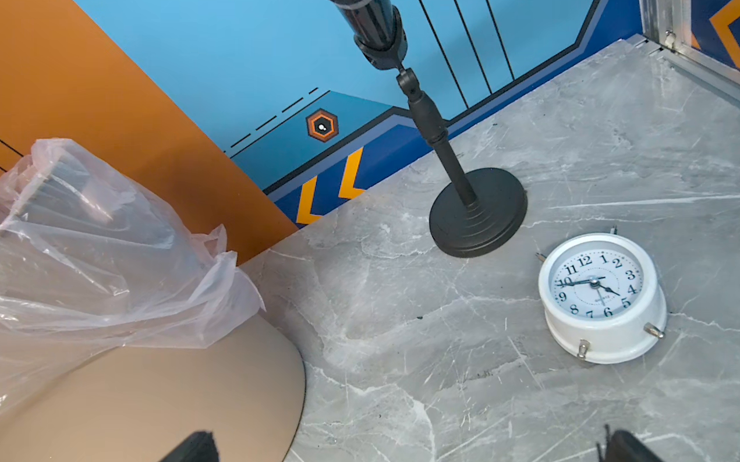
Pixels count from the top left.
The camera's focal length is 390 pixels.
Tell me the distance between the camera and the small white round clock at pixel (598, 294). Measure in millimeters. 276 mm
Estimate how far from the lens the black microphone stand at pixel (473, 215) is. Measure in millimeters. 421 mm
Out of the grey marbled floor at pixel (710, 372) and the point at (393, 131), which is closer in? the grey marbled floor at pixel (710, 372)
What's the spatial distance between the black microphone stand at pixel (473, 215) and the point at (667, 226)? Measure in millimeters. 179 mm
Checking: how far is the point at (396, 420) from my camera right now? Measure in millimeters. 353 mm
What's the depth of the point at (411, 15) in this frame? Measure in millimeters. 475 mm
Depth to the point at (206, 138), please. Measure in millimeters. 552 mm
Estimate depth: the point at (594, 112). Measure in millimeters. 435 mm
